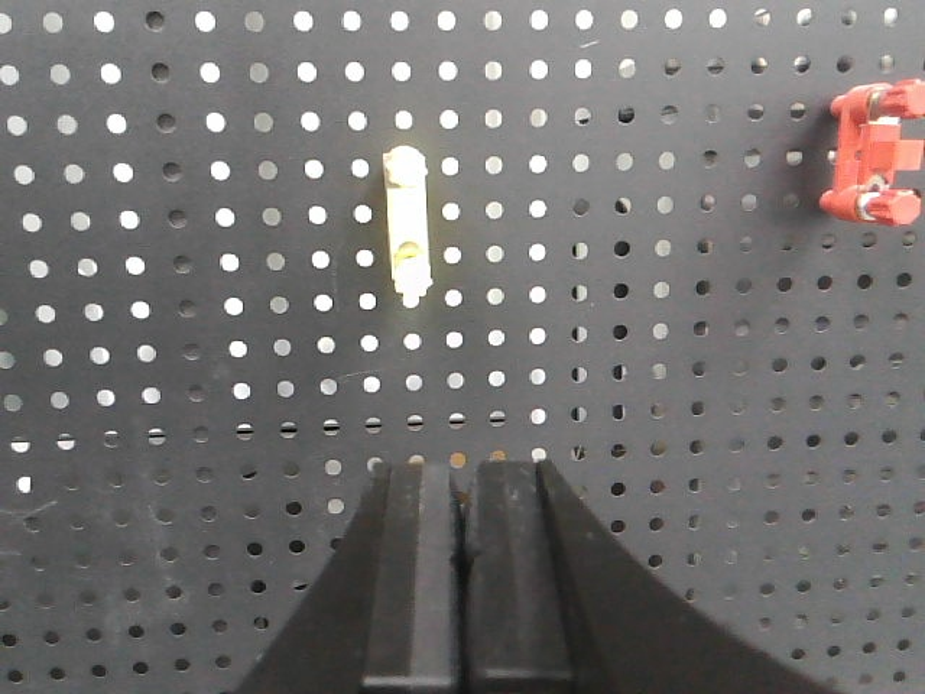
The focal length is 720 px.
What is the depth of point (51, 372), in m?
0.259
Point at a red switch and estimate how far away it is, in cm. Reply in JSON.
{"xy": [875, 151], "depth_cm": 24.0}
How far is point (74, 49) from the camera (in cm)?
24.0
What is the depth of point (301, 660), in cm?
6.8
